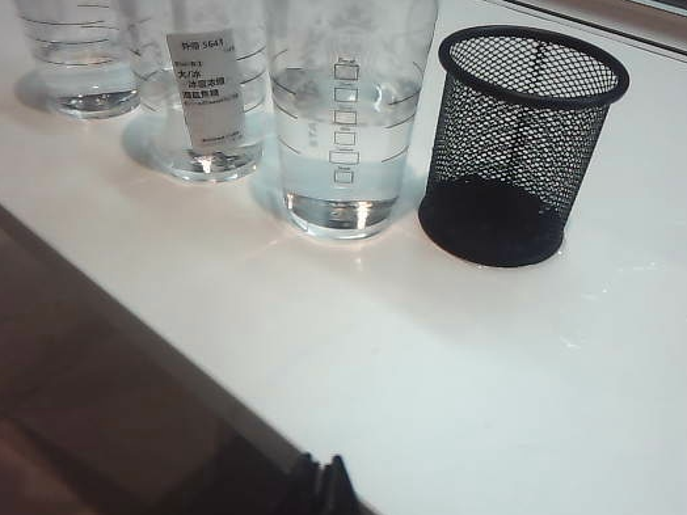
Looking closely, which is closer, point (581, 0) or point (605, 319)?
point (605, 319)

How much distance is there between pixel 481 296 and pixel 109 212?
205mm

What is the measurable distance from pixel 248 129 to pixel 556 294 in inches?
7.76

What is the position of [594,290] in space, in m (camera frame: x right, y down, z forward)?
(0.129, 0.017, 0.301)

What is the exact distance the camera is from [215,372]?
25.3 centimetres

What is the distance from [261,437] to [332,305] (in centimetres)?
7.1

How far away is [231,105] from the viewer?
331mm

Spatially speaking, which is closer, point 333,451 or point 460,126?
point 333,451

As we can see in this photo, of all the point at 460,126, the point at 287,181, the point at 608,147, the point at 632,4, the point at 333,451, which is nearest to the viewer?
the point at 333,451

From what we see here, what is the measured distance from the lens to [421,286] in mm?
298

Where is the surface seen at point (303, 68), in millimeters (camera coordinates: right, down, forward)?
(-17, -83, 262)

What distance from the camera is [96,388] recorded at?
108.0cm

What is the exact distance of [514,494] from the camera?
0.21 meters

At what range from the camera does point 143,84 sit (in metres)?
0.33

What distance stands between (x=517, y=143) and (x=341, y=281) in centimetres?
10.8

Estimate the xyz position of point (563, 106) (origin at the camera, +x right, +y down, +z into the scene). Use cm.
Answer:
(9.6, -6.6, 25.5)

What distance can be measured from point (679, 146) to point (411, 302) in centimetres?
27.6

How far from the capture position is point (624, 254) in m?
0.33

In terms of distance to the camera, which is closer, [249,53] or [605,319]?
[605,319]

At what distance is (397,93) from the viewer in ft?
0.88

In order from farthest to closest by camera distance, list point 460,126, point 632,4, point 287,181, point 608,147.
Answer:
1. point 632,4
2. point 608,147
3. point 287,181
4. point 460,126

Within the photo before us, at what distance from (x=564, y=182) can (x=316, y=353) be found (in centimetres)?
14.8

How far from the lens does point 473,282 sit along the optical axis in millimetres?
302
